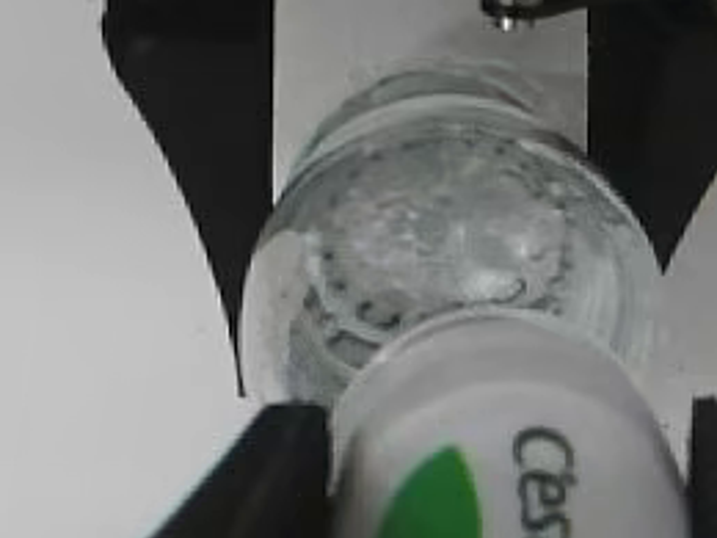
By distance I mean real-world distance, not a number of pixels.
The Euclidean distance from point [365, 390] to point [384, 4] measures 169 mm.
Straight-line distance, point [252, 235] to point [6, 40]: 101 mm.
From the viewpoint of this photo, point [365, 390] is 115 mm away.
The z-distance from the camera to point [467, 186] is 161 mm.
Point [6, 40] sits 279 mm from the camera.
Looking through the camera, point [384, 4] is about 272 mm away.
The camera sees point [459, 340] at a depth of 112 mm.
